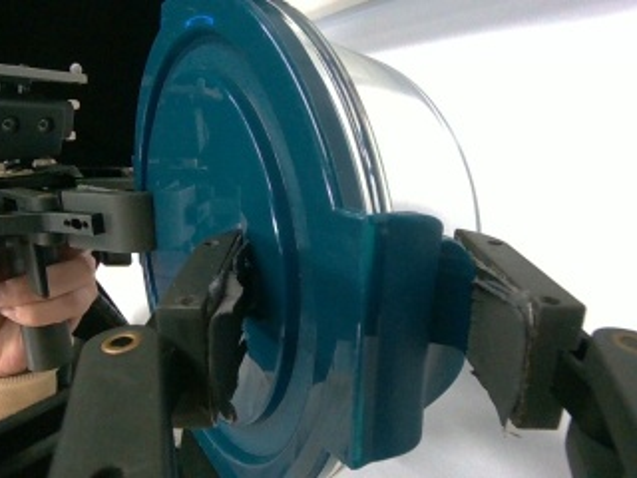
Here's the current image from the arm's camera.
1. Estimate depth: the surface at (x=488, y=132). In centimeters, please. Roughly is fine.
It's roughly 19 centimeters from the lens.
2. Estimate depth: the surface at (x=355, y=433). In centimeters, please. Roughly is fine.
It's roughly 8 centimeters from the lens.
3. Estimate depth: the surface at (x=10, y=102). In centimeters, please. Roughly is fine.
It's roughly 22 centimeters from the lens.
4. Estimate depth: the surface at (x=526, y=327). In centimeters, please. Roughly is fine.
It's roughly 7 centimeters from the lens.
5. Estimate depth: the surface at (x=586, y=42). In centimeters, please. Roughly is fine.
It's roughly 17 centimeters from the lens.
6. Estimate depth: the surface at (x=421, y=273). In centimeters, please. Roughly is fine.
It's roughly 8 centimeters from the lens.
